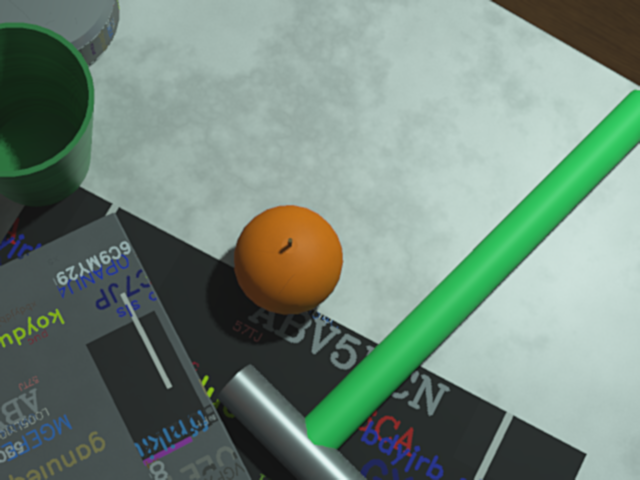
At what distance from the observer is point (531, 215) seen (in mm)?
737

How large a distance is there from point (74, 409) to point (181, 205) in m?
0.139

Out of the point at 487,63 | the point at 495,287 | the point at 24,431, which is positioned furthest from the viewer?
the point at 487,63

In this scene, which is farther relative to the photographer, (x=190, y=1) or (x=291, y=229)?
(x=190, y=1)

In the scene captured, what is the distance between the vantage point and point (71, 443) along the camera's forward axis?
2.255ft

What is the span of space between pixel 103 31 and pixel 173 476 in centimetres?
26.7

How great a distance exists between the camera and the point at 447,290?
0.723 meters

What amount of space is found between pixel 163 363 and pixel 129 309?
0.036 m

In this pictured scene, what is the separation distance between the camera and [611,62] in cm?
181.6

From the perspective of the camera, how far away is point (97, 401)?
2.278 ft

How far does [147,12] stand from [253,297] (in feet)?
0.674

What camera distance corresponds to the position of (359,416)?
0.703m

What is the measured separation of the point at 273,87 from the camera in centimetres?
78.1

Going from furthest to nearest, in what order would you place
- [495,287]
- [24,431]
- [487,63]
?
1. [487,63]
2. [495,287]
3. [24,431]

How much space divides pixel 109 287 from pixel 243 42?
182 millimetres

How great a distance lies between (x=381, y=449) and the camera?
720mm

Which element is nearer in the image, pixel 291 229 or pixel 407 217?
pixel 291 229

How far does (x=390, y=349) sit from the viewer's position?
712mm

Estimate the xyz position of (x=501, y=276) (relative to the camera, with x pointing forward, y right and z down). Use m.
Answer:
(0.732, 0.105, 0.021)

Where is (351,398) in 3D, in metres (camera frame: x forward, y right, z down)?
(0.702, 0.017, 0.088)

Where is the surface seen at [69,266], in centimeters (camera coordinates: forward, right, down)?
(71.5, -14.1, 1.5)

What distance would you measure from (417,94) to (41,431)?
30.2 centimetres

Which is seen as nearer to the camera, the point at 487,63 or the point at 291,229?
the point at 291,229
